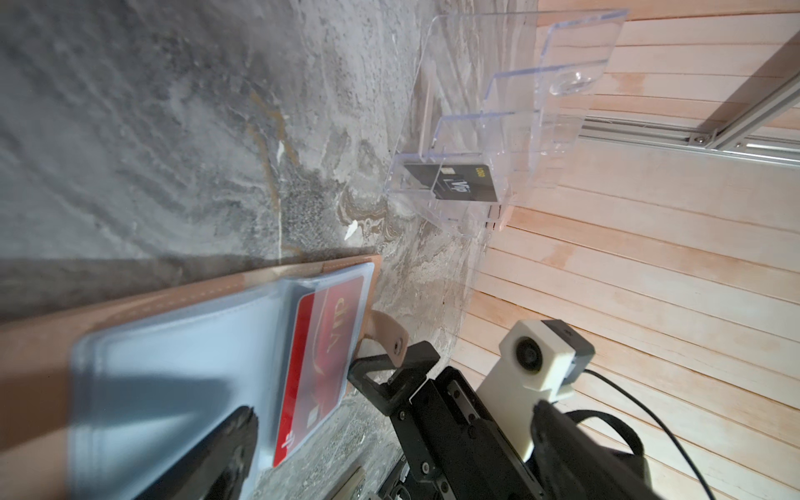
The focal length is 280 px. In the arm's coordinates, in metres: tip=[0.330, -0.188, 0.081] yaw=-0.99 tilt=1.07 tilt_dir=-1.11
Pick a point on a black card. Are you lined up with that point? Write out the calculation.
Black card: pixel (462, 184)
Going straight down, the gripper lands at: (271, 344)
Error right in the image ≈ 0.149 m
Error up in the image ≈ 0.025 m
Image right, in the arm's axes = (cos(yaw), sin(yaw)) = (cos(-0.99), sin(-0.99)) = (0.549, -0.836)
Image up, in the arm's axes = (-sin(yaw), cos(yaw)) = (0.836, 0.549)
Move = error right × image right + error up × image up = 0.149 × (0.549, -0.836) + 0.025 × (0.836, 0.549) = (0.103, -0.111) m
Goal = tip + move = (0.330, -0.188) + (0.103, -0.111) = (0.433, -0.299) m
Length of the move = √(0.103² + (-0.111)²) = 0.151 m
Lined up (within 0.02 m)? 0.151 ≥ 0.02, so no
